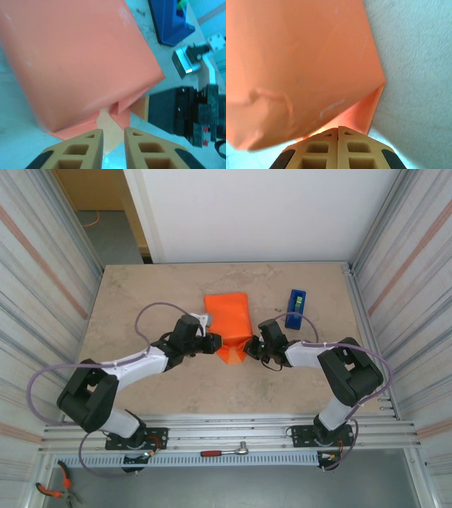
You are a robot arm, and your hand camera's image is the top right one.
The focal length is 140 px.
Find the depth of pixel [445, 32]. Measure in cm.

6.5 centimetres

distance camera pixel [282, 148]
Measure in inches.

8.0 inches

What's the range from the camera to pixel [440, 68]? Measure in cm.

6.8 centimetres

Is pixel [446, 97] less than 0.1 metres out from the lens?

Yes

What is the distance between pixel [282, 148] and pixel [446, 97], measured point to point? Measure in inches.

8.3 inches

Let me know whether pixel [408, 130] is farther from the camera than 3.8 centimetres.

Yes

